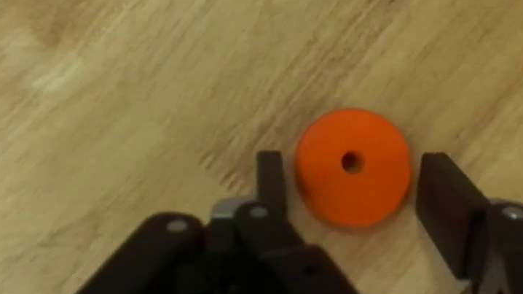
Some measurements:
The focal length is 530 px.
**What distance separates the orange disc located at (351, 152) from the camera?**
171 mm

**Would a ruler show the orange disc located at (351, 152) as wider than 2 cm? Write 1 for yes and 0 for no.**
1

